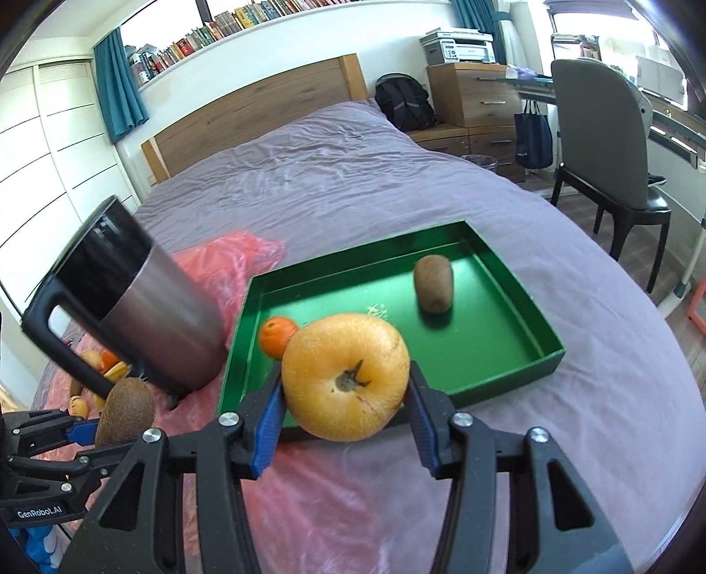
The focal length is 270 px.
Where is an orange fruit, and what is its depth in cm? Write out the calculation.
Position in the image: (278, 330)
Opposite edges: (265, 353), (285, 317)
Span in pixels = sqrt((285 - 265)^2 + (353 - 317)^2) = 41 px
True span: about 4.2 cm
Distance = focal length * true span / span in pixels = 270 * 4.2 / 41 = 27.7 cm
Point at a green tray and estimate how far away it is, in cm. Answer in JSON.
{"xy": [493, 343], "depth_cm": 21.9}
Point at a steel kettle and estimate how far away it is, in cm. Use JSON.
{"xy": [114, 280], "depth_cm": 18.7}
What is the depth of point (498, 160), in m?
1.364
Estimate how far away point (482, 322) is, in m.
0.240
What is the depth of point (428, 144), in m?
1.319
